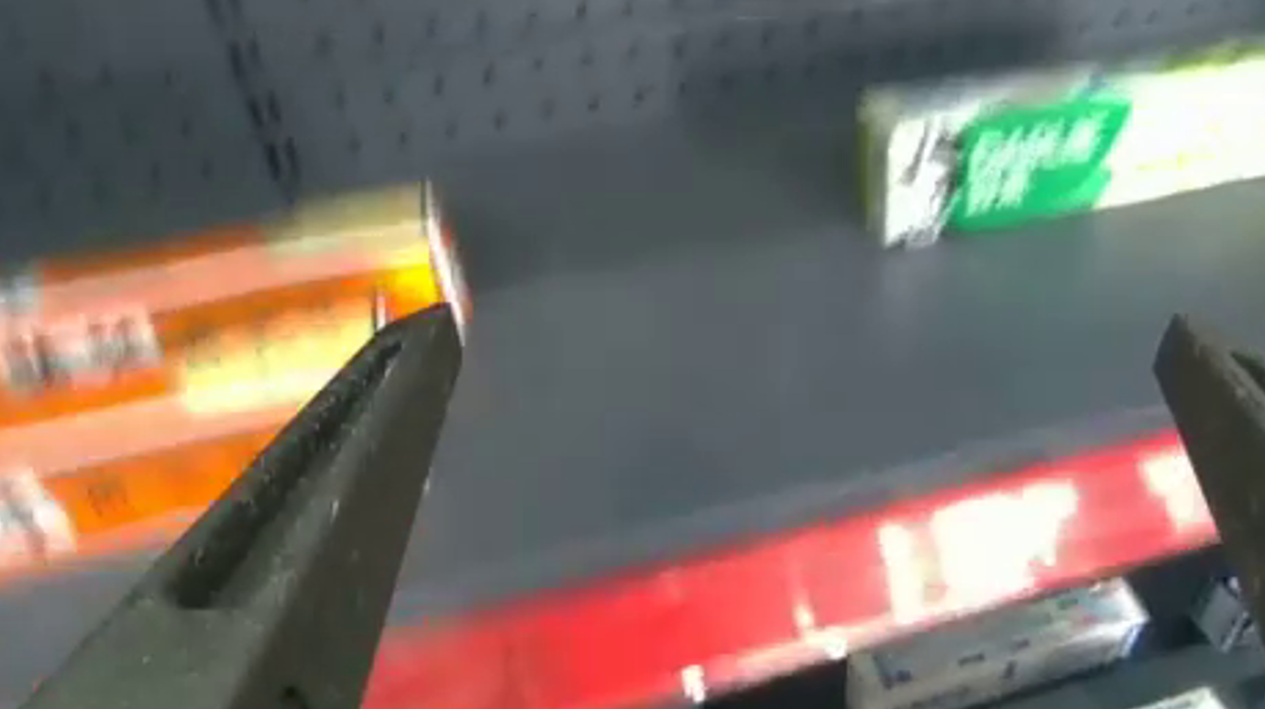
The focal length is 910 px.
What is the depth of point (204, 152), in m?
0.446
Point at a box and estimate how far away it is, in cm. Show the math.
Position in the image: (1002, 149)
Edges: (1108, 66), (1128, 202)
Apparent span = √((1128 - 1108)² + (202 - 66)²) = 137 px
Real span ≈ 6.2 cm
Depth = focal length · real span / apparent span = 910 · 6.2 / 137 = 41.2 cm
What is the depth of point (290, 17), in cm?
41.7
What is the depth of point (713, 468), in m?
0.301
